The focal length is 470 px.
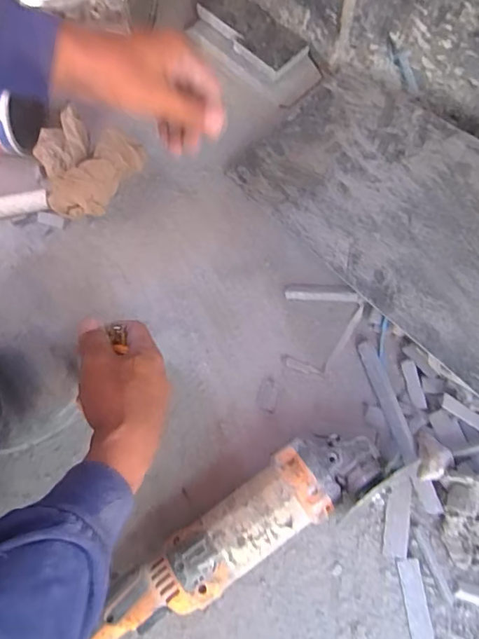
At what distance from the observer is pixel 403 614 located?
1.537ft

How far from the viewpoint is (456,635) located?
18.24 inches

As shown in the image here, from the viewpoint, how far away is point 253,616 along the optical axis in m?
0.47

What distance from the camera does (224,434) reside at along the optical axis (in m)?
0.53

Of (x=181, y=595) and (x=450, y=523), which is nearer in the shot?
(x=181, y=595)

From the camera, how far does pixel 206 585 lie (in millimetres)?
425

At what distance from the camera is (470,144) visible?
526mm

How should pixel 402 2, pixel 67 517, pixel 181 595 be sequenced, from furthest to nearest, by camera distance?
1. pixel 402 2
2. pixel 181 595
3. pixel 67 517

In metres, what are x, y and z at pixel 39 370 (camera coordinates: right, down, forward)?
(-0.200, 0.052, 0.474)

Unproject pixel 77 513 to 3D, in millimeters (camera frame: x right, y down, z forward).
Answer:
(-99, 119, 290)

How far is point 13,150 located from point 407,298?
509 millimetres

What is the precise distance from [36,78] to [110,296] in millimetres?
258

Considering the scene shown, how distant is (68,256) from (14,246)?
71mm

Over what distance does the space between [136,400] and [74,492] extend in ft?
0.27

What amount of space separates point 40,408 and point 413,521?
0.40m

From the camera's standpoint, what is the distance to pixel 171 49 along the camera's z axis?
39.6 cm

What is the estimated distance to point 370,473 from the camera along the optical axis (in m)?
0.45

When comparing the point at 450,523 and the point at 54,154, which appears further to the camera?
the point at 54,154

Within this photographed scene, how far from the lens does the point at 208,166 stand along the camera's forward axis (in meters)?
0.63

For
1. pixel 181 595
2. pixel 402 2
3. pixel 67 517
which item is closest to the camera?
pixel 67 517

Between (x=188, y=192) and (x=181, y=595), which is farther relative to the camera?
(x=188, y=192)

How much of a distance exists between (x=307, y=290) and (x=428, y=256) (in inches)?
5.70

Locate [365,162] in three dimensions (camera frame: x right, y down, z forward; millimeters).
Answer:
(148, -185, 559)
